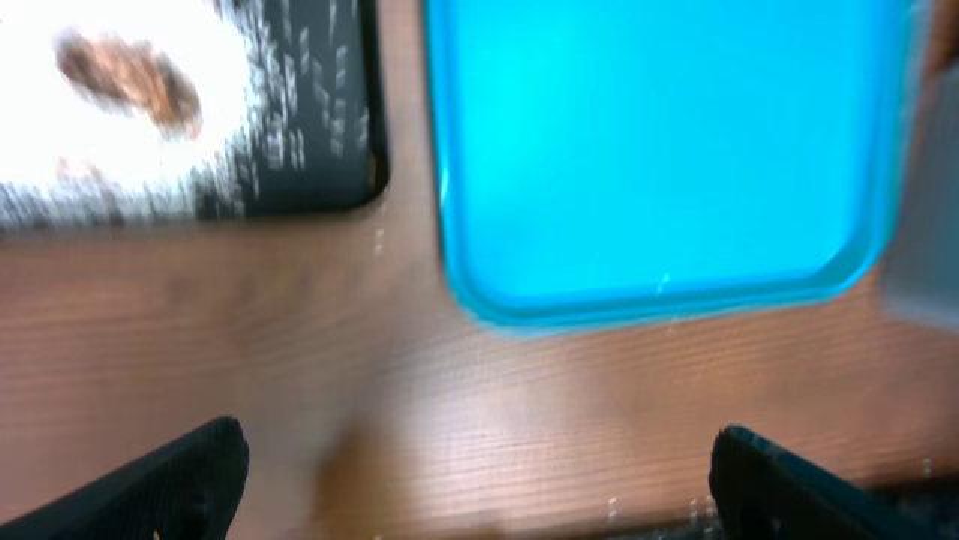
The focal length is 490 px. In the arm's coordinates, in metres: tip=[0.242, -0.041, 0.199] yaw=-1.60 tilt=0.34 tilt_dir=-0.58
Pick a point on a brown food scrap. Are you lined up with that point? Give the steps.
Brown food scrap: pixel (128, 75)
Spot straight below the gripper: (417, 267)
Gap right in the image ~ -0.146 m
Gap up in the image ~ 0.104 m
Image right, in the arm's axes = (cos(yaw), sin(yaw)) = (cos(-1.60), sin(-1.60)) = (-0.029, -1.000)
Image up, in the arm's axes = (-sin(yaw), cos(yaw)) = (1.000, -0.029)
Move = gap right * image right + gap up * image up = -0.146 * (-0.029, -1.000) + 0.104 * (1.000, -0.029) = (0.108, 0.143) m
Target = tip + move = (0.242, -0.041) + (0.108, 0.143) = (0.350, 0.102) m
Distance to move = sqrt(0.108**2 + 0.143**2) = 0.179 m
Lined up (within 0.02 m)? 0.179 >= 0.02, so no
